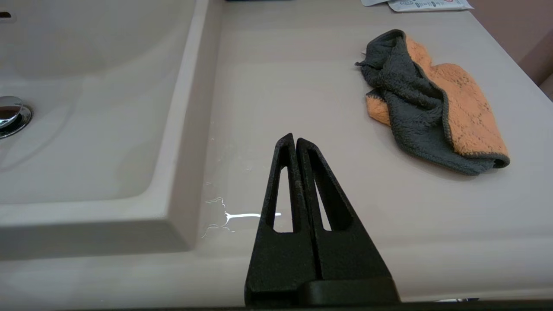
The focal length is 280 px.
Farther one, pixel <372, 200> or the counter at pixel <281, 86>?
the counter at pixel <281, 86>
Which object has the greater depth, pixel <202, 65> or the sink basin at pixel <86, 129>?
the sink basin at pixel <86, 129>
How much extra distance from the camera does pixel <341, 122> have compared with pixel <441, 253>?
2.7in
